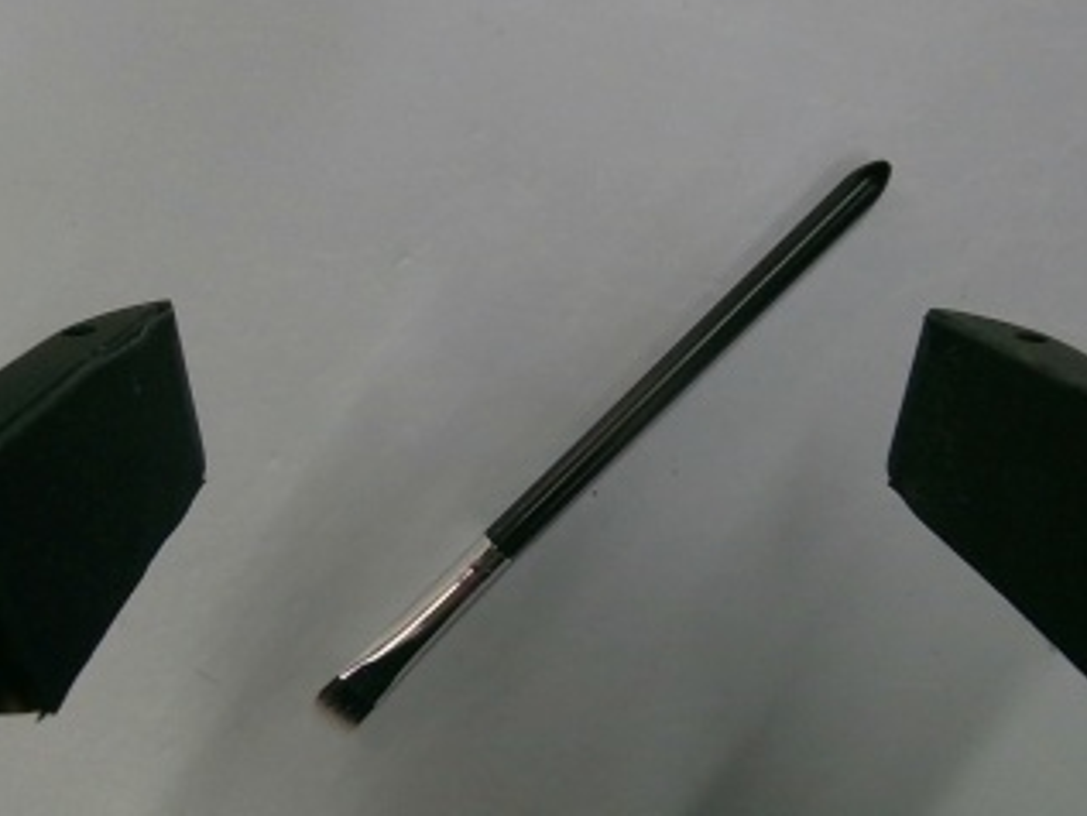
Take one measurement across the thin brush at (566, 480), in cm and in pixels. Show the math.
True span ≈ 15.0 cm
Opposite edges: (335, 711), (886, 161)
Span in the image = √((886 − 335)² + (711 − 161)²) = 779 px
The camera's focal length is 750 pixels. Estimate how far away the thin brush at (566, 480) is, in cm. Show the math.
Depth = focal length × true span ÷ span in the image = 750 × 15.0 ÷ 779 = 14.4 cm
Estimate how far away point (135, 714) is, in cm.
14.6
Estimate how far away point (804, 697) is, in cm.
14.3
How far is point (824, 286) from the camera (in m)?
0.142
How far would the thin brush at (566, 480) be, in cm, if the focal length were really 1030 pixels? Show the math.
Depth = focal length × true span ÷ span in the image = 1030 × 15.0 ÷ 779 = 19.8 cm
